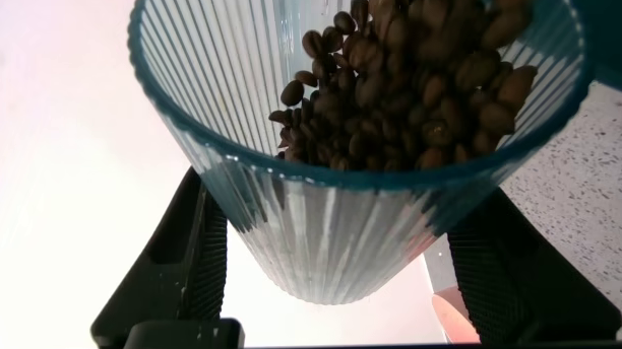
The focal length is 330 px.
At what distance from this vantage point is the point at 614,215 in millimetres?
211

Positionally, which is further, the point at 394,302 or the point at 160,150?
the point at 394,302

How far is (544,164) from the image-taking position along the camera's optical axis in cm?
24.1

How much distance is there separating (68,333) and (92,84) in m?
0.38

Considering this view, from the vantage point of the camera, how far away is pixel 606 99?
177 millimetres

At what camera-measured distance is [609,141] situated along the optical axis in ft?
0.61

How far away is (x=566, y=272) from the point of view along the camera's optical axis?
73 millimetres

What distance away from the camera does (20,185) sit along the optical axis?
412mm

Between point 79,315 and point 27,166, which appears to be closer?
point 27,166

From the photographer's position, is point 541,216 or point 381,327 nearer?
point 541,216

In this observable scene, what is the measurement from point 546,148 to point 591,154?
3.0 centimetres

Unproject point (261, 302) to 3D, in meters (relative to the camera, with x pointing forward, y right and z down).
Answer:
(0.575, -0.086, 0.225)

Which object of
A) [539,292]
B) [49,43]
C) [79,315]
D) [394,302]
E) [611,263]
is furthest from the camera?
[394,302]

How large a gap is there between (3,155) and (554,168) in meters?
0.58

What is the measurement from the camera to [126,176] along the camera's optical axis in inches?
17.34

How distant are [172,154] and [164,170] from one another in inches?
1.05

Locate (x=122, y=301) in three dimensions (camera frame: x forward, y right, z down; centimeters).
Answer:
(6.7, -3.9, 2.6)

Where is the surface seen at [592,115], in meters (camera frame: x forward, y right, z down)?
(0.189, 0.161, -0.034)

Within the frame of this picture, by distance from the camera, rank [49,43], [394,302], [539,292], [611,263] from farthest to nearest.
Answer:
[394,302] > [49,43] > [611,263] > [539,292]

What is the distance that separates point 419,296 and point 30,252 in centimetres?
69.3

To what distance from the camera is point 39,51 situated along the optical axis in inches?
14.84

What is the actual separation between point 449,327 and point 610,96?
396 mm

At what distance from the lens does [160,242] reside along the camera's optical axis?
0.08 meters
